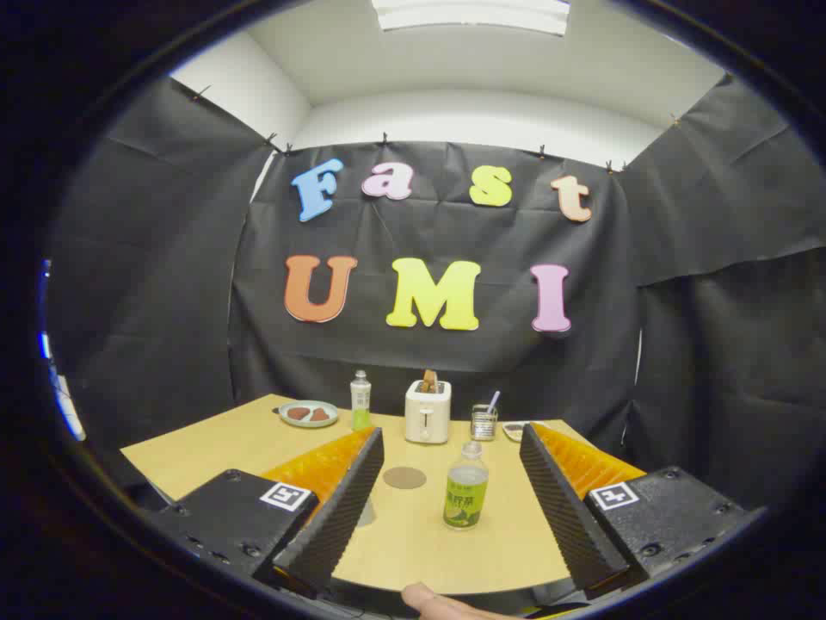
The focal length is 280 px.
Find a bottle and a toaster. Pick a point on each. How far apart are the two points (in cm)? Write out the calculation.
Bottle: pixel (465, 486), depth ≈ 30.3 cm
Toaster: pixel (428, 412), depth ≈ 68.6 cm
Offset across the image ≈ 9.0 cm
Depth offset = 68.6 − 30.3 = 38.3 cm
Straight-line distance = √(offset across the image² + depth offset²) = √(9.0² + 38.3²) = 39.3 cm
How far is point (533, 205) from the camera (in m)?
1.088
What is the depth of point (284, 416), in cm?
67.9
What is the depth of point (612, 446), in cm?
95.2
